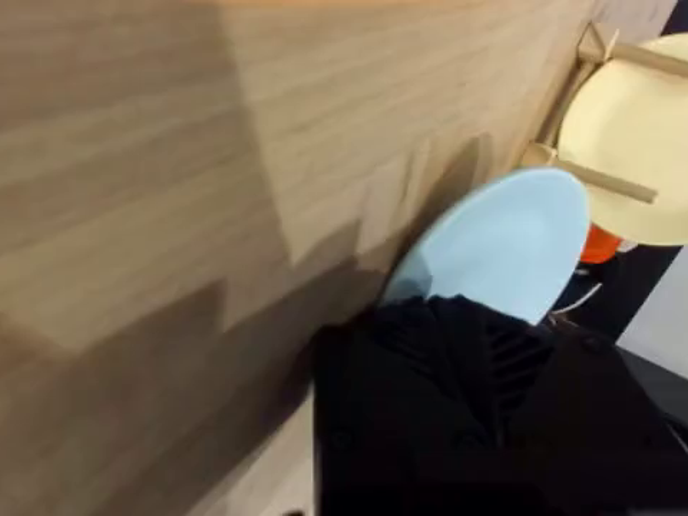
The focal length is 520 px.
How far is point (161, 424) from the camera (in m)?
0.101
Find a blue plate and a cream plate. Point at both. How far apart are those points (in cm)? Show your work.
Blue plate: at (495, 245), depth ≈ 20.3 cm
Cream plate: at (677, 136), depth ≈ 28.7 cm
Difference in the image plane ≈ 14.6 cm
Depth difference = 28.7 - 20.3 = 8.4 cm
Straight-line distance = √(difference in the image plane² + depth difference²) = √(14.6² + 8.4²) = 16.8 cm
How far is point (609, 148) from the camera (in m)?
0.297
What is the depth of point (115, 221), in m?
0.066
